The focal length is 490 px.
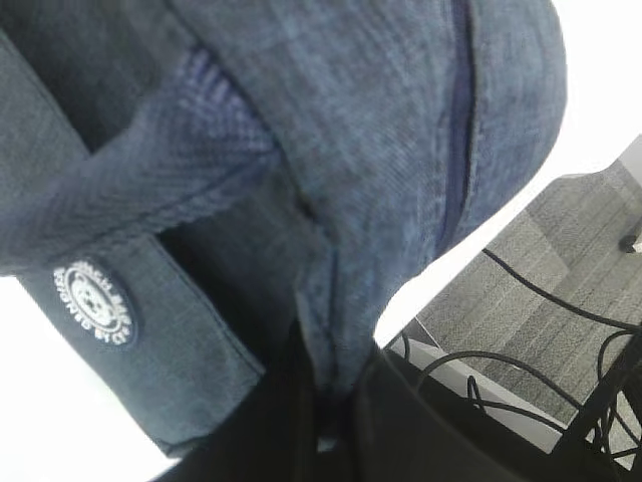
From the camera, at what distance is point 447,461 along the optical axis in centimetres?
6.5

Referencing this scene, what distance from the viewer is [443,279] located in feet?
1.029

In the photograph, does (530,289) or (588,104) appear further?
(530,289)

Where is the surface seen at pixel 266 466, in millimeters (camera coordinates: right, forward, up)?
(-7, 63, -31)

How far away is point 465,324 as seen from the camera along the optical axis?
1136mm

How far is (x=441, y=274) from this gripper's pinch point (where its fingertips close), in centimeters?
20.6

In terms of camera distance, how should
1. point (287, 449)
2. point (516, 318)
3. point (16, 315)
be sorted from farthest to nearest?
point (516, 318) > point (16, 315) > point (287, 449)

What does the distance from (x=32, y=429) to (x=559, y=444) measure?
18.71 inches

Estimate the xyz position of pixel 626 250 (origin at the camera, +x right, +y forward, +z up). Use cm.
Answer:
(81.9, 133.9, -6.9)

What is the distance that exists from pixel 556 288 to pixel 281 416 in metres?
1.317

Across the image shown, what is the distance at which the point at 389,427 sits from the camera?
2.91 inches

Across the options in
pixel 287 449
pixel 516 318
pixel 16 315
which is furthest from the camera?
pixel 516 318

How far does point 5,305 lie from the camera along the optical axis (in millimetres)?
229

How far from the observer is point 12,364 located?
22.7 centimetres

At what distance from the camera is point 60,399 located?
0.758ft

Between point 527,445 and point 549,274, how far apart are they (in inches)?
31.67

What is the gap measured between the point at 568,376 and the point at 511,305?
0.227 meters

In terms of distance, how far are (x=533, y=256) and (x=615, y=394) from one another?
837mm

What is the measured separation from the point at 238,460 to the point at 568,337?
1.339 meters

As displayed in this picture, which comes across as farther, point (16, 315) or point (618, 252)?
point (618, 252)

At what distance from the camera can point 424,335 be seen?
1.102 m

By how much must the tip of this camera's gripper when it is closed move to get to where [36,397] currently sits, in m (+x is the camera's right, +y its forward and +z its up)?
(-0.133, 0.108, -0.043)

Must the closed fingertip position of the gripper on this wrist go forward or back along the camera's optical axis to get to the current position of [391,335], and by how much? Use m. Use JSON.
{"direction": "forward", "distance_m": 0.174}

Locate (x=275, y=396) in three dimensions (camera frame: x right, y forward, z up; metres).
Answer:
(-0.008, 0.083, -0.029)

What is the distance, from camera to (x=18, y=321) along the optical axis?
0.755 feet

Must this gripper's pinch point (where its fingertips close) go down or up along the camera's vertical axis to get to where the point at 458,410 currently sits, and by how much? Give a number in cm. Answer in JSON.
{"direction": "down", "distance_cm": 19.3}

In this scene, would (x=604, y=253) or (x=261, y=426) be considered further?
(x=604, y=253)
